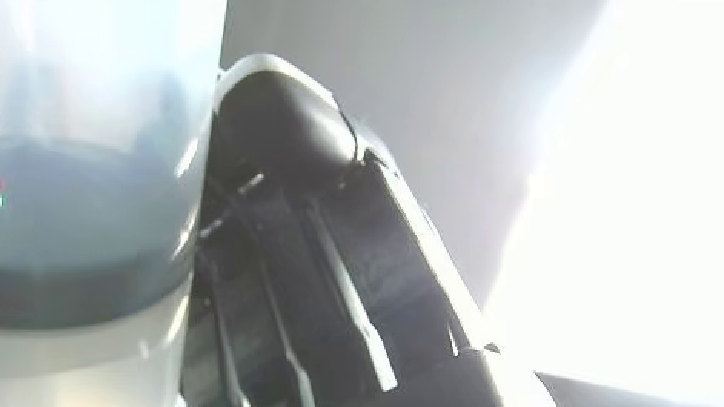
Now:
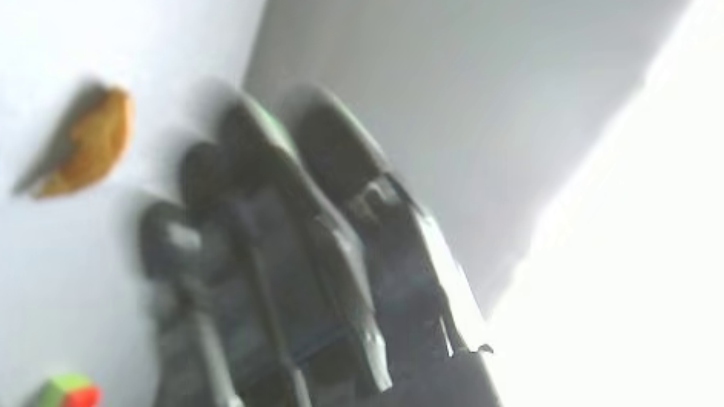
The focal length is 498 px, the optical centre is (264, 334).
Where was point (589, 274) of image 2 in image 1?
[617, 157]
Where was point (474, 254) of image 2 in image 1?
[486, 157]
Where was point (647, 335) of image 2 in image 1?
[689, 214]
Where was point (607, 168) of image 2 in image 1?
[624, 32]
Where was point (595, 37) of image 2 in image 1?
out of view
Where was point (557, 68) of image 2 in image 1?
out of view
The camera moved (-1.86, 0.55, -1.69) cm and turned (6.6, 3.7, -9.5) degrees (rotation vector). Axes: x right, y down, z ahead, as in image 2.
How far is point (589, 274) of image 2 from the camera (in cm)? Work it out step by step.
Match in image 1: (617, 157)
Lens distortion: small
Corrected for the turn = (617, 157) rotated by (-6.6, -3.7, 9.5) degrees = (580, 278)
Shift in x = 580 - 589 = -9 px, too small to triangulate
Depth ≈ 51.7 cm
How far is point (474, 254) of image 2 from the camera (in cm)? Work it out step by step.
Match in image 1: (486, 157)
Lens distortion: small
Corrected for the turn = (486, 157) rotated by (-6.6, -3.7, 9.5) degrees = (463, 257)
Shift in x = 463 - 474 = -11 px
Pixels from centre = 463 - 264 = 199 px
Depth = (focal length · move right - pixels from centre · move ahead) / shift = (498 · (-1.86) - 199 · (-1.69)) / (-11) = (-926.28 - (-336.31)) / (-11) = -589.97 / (-11) = 53.6 cm
